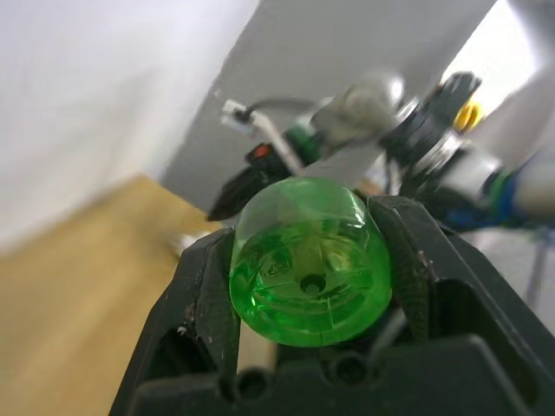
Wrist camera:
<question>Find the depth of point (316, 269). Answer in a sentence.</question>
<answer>Point (316, 269) sits 8.7 cm from the camera.</answer>
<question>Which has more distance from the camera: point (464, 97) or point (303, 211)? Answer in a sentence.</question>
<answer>Between point (303, 211) and point (464, 97), the greater distance from the camera belongs to point (464, 97).</answer>
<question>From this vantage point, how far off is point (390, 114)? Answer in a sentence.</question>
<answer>Point (390, 114) has a depth from the camera of 32.4 cm.</answer>
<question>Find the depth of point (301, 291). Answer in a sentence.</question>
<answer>Relative to the camera, point (301, 291) sits at a depth of 9.0 cm.</answer>
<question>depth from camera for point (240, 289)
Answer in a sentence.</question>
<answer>Relative to the camera, point (240, 289) sits at a depth of 8.7 cm.</answer>
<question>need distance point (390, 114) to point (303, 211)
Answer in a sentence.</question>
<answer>The distance from point (390, 114) to point (303, 211) is 27.2 cm.</answer>
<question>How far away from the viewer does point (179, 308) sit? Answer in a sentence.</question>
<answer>The distance between the camera and point (179, 308) comes out to 6.8 cm.</answer>
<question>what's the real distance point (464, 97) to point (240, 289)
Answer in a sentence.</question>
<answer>The vector from point (464, 97) to point (240, 289) has a length of 32.5 cm.</answer>
